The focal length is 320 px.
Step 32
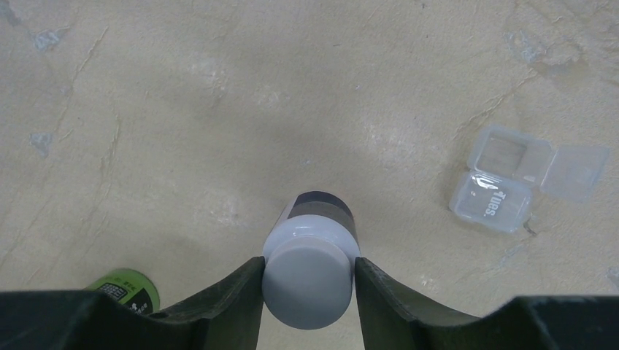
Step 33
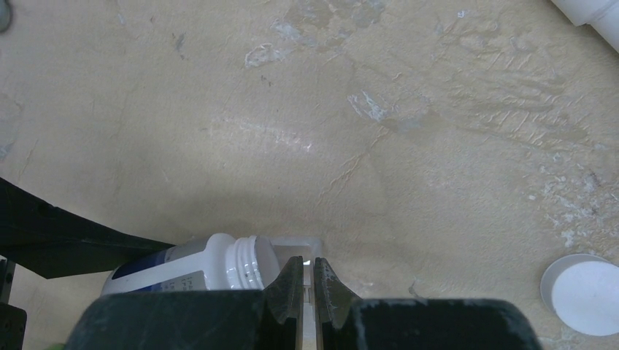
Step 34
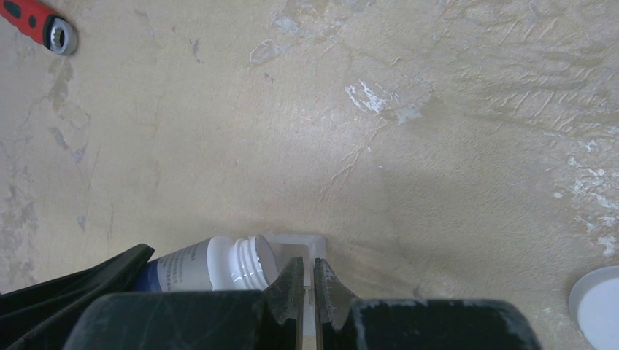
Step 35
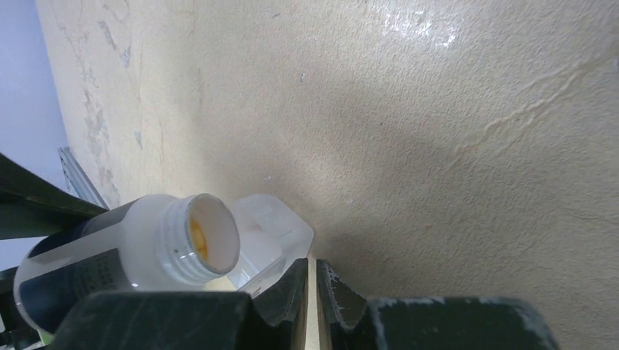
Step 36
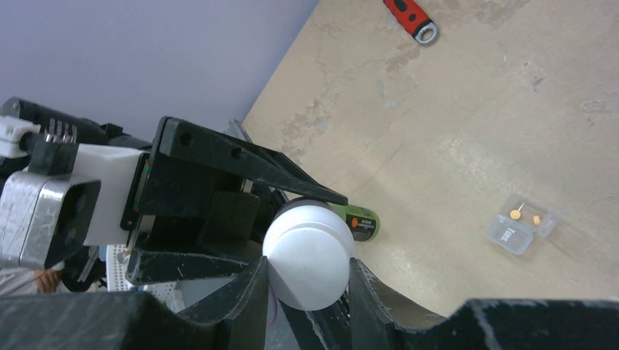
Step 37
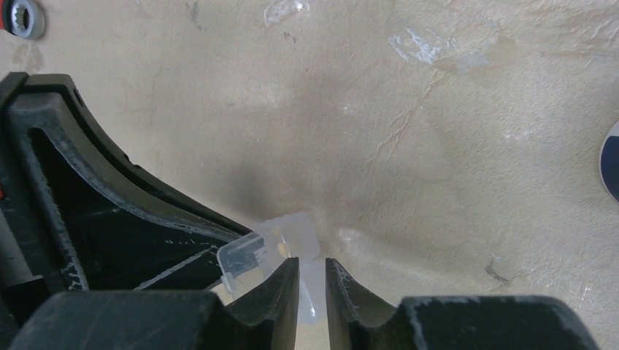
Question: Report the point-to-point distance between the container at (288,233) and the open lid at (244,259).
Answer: 3.4 centimetres

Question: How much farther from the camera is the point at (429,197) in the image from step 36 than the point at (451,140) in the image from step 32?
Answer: 21.8 centimetres

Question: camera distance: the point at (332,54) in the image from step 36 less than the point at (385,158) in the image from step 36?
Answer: No

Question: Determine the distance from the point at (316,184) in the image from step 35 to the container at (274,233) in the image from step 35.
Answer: 3.0 centimetres

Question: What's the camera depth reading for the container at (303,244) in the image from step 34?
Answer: 18.9 centimetres

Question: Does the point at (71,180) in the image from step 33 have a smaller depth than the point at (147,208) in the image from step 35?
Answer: No

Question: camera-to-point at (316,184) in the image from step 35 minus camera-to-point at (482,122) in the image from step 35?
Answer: 5.4 centimetres

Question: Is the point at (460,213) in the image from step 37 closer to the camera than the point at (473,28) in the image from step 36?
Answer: Yes

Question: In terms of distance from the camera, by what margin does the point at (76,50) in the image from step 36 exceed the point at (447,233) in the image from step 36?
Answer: 15.4 centimetres

